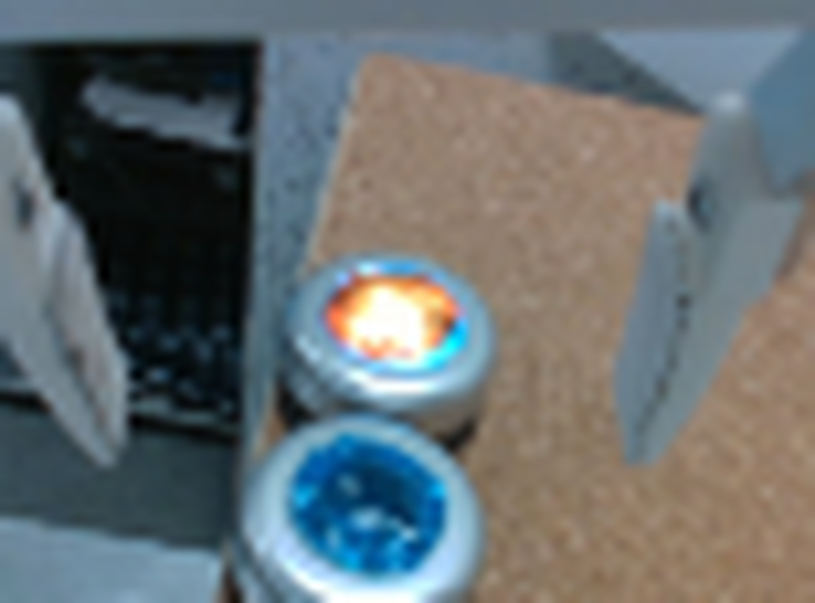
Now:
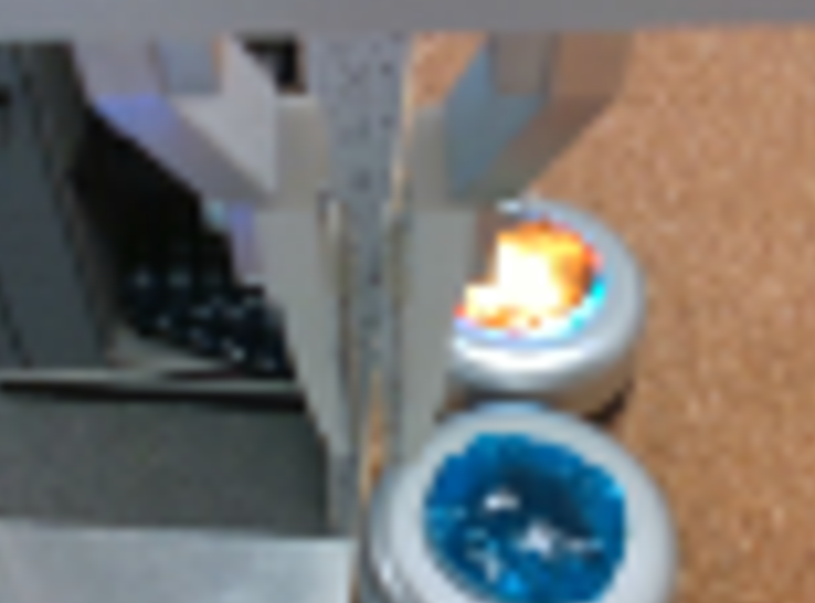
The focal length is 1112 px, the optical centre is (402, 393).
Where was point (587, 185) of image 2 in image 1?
[471, 255]
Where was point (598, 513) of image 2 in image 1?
[422, 507]
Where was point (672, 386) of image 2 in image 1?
[512, 427]
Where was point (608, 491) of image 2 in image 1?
[432, 491]
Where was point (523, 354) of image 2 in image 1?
[387, 378]
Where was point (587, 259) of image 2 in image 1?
[449, 311]
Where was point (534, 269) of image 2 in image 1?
[408, 315]
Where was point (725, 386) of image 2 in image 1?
[554, 432]
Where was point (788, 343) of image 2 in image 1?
[611, 406]
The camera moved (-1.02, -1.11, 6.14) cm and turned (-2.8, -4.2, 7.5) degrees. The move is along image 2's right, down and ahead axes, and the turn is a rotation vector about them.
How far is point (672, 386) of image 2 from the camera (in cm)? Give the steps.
Match in image 1: (512, 427)
Lens distortion: small
Corrected for the turn = (512, 427) rotated by (2.8, 4.2, -7.5) degrees = (595, 353)
Disparity in x = 595 - 672 = -77 px
Pixels from centre = 595 - 402 = 193 px
Depth = (focal length * move right - pixels from centre * move ahead) / disparity = (1112 * (-1.02) - 193 * 6.14) / (-77) = (-1134.24 - 1185.02) / (-77) = -2319.26 / (-77) = 30.1 cm
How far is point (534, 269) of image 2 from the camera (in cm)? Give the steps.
Match in image 1: (408, 315)
Lens distortion: small
Corrected for the turn = (408, 315) rotated by (2.8, 4.2, -7.5) degrees = (476, 255)
Disparity in x = 476 - 534 = -58 px
Pixels from centre = 476 - 402 = 74 px
Depth = (focal length * move right - pixels from centre * move ahead) / disparity = (1112 * (-1.02) - 74 * 6.14) / (-58) = (-1134.24 - 454.36) / (-58) = -1588.6 / (-58) = 27.4 cm
